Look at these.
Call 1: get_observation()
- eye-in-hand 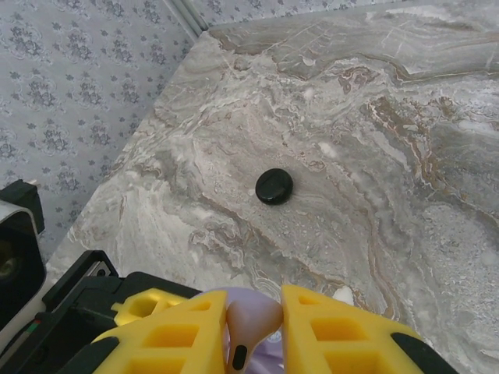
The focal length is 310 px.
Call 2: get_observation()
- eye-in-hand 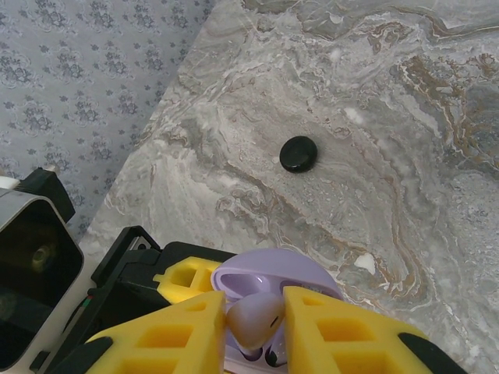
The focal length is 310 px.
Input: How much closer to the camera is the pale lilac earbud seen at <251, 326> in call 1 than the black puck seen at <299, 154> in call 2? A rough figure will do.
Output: 30 cm
